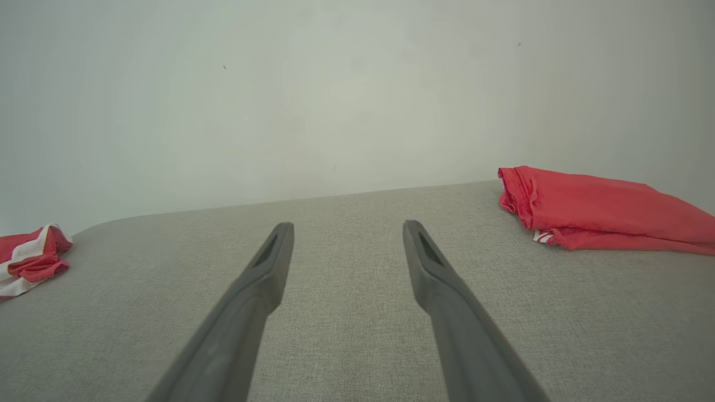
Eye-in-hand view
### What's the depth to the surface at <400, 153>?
Approximately 60.2 cm.

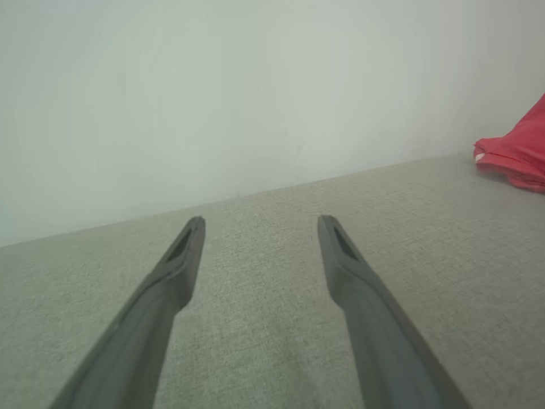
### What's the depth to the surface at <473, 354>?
Approximately 14.4 cm.

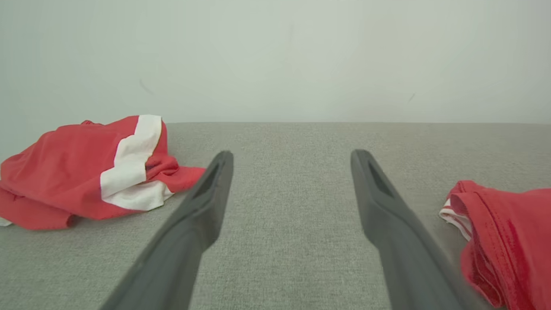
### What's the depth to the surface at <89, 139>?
Approximately 33.2 cm.

